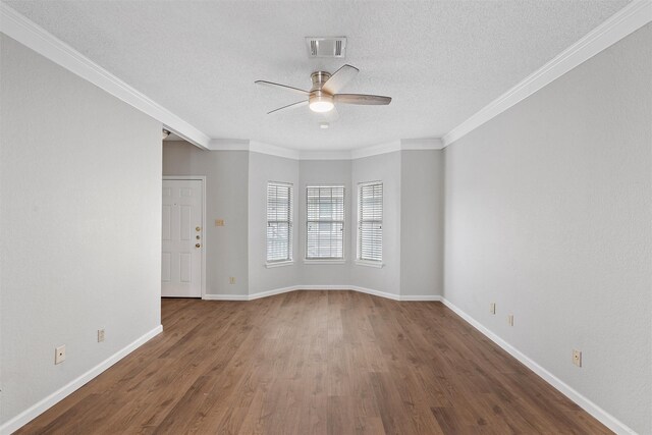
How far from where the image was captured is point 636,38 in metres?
2.01

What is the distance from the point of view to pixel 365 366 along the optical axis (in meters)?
3.05

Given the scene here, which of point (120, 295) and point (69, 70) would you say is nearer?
point (69, 70)

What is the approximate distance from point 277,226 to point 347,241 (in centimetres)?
137

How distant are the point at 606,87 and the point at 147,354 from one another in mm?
4482

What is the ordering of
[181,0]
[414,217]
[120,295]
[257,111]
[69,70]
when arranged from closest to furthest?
1. [181,0]
2. [69,70]
3. [120,295]
4. [257,111]
5. [414,217]

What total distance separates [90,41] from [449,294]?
5.15 m

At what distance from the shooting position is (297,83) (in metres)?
3.10

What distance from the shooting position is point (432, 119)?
4.29 meters

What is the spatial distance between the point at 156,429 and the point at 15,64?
99.6 inches

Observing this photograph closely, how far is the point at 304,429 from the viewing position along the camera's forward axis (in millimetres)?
2119

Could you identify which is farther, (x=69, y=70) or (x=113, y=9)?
(x=69, y=70)

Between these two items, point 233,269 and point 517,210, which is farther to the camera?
point 233,269

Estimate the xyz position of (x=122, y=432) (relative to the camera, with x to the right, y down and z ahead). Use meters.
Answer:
(-1.29, 1.37, 2.09)

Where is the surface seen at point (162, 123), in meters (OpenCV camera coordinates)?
(-1.97, -1.13, 3.96)

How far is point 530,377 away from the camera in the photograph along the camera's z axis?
284cm

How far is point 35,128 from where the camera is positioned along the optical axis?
228cm

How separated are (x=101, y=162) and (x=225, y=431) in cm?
245

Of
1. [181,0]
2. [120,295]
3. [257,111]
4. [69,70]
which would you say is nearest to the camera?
[181,0]

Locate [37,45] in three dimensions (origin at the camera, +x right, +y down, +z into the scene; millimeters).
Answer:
(-1989, -1186, 2266)

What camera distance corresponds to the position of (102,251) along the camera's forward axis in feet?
9.65

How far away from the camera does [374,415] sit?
7.50 feet

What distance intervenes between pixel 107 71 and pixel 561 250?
410 cm
